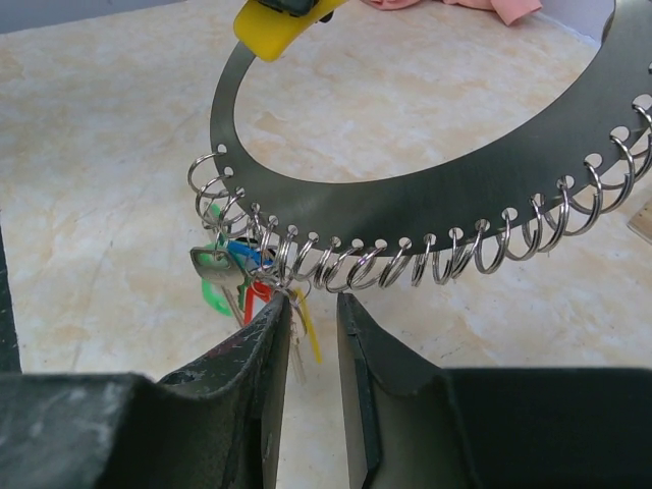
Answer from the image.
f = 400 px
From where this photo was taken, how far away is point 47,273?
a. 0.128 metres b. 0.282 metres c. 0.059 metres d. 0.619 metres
b.
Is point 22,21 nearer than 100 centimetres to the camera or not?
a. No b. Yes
b.
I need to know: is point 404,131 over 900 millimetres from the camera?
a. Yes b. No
b.
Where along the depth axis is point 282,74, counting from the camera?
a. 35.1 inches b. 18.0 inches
b.
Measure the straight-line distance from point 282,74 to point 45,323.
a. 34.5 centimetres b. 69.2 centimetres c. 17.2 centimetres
a.
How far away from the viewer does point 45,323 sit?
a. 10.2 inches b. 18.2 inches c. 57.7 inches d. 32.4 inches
a.
